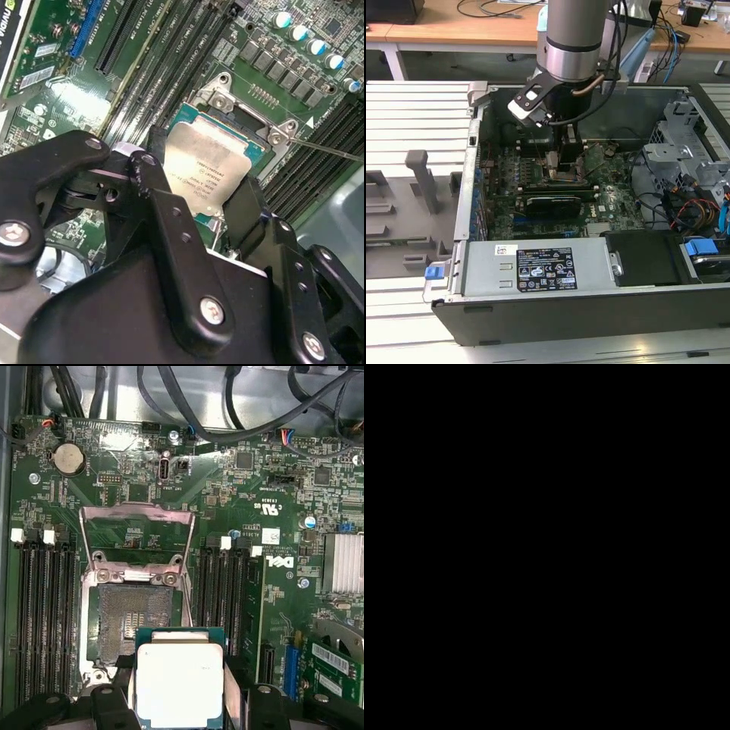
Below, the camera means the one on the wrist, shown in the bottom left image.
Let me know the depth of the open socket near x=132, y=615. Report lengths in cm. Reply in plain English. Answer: Roughly 20.8 cm from the viewpoint.
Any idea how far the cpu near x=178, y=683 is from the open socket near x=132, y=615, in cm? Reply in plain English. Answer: approx 7.7 cm
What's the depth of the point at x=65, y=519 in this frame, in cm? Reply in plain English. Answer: Around 20.6 cm.
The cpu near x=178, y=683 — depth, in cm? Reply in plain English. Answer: Looks like 14.1 cm.
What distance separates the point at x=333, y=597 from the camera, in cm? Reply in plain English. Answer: I'd say 22.8 cm.
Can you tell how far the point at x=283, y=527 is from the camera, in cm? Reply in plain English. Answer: I'd estimate 22.4 cm.
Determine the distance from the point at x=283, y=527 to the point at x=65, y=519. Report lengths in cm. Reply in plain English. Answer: approx 15.7 cm
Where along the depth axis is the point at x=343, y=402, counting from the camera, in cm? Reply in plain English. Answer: Roughly 23.4 cm from the viewpoint.
